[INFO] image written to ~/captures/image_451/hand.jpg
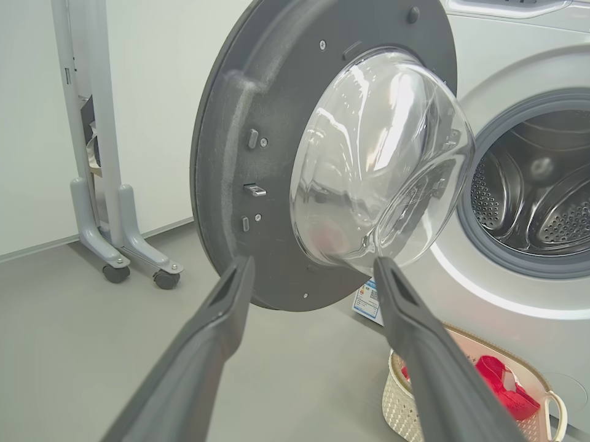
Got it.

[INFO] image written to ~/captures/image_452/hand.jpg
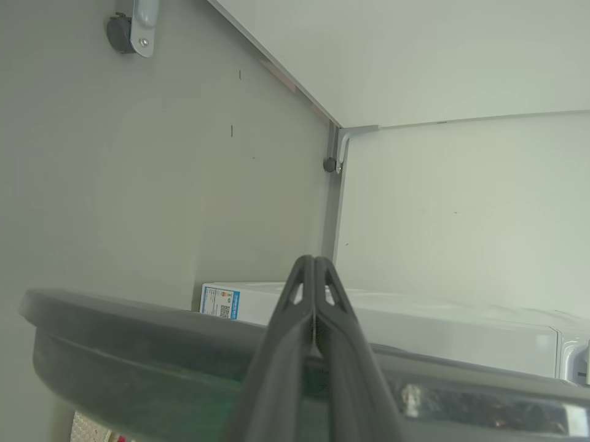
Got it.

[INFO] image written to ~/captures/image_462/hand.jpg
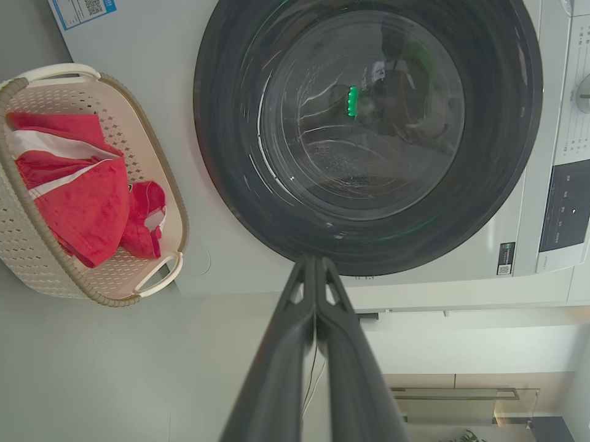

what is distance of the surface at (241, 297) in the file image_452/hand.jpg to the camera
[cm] 56.9 cm.
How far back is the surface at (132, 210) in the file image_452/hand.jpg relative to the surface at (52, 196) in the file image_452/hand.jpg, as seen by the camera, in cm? 9.9 cm.
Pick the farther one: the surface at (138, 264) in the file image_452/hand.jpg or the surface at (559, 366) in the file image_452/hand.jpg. The surface at (138, 264) in the file image_452/hand.jpg.
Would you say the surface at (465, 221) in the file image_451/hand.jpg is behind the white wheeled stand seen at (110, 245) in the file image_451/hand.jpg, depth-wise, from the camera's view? No.
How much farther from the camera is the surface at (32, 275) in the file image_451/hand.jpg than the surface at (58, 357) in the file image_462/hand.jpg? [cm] 23.5 cm.
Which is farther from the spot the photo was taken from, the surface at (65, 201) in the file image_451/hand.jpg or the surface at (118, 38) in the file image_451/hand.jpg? The surface at (65, 201) in the file image_451/hand.jpg.
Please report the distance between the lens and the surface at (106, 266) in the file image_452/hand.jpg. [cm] 50.0 cm.
